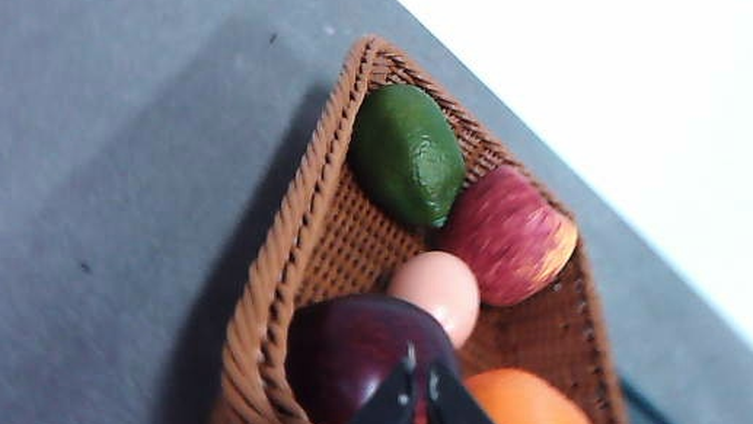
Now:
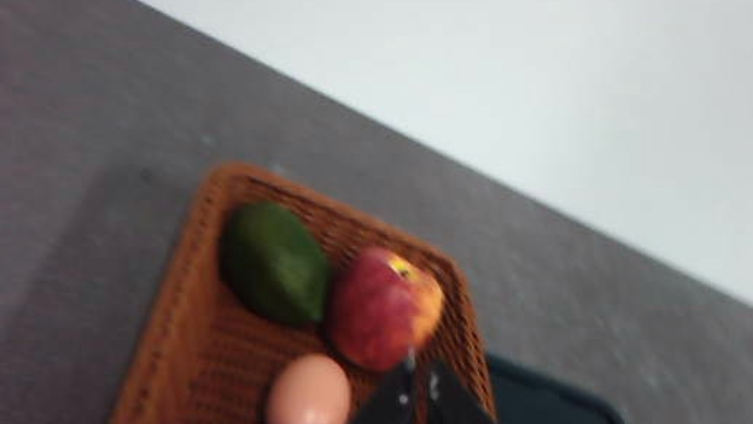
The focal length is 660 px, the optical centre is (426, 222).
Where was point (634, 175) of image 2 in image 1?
[717, 209]
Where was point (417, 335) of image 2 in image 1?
[542, 272]
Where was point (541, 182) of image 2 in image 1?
[621, 192]
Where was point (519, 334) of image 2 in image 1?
hidden
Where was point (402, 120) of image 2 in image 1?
[503, 87]
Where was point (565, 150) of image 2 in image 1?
[657, 164]
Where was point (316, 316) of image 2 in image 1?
[440, 223]
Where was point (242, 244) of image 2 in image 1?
[383, 121]
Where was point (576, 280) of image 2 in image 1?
[643, 295]
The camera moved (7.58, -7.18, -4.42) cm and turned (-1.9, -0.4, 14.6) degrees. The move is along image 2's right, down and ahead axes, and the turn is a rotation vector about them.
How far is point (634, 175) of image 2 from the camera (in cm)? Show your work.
Same point in image 1: (717, 209)
Lens distortion: small
Corrected for the turn = (717, 209) rotated by (1.9, 0.4, -14.6) degrees = (708, 113)
Disparity in x = 708 - 634 = 74 px
Pixels from centre = 708 - 426 = 282 px
Depth = (focal length × move right - pixels from centre × move ahead) / disparity = (660 × 7.58 - 282 × (-4.42)) / 74 = (5002.8 - (-1246.44)) / 74 = 6249.24 / 74 = 84.4 cm
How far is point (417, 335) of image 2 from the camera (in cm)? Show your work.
Same point in image 1: (542, 272)
Lens distortion: small
Corrected for the turn = (542, 272) rotated by (1.9, 0.4, -14.6) degrees = (553, 219)
Disparity in x = 553 - 417 = 136 px
Pixels from centre = 553 - 426 = 127 px
Depth = (focal length × move right - pixels from centre × move ahead) / disparity = (660 × 7.58 - 127 × (-4.42)) / 136 = (5002.8 - (-561.34)) / 136 = 5564.14 / 136 = 40.9 cm
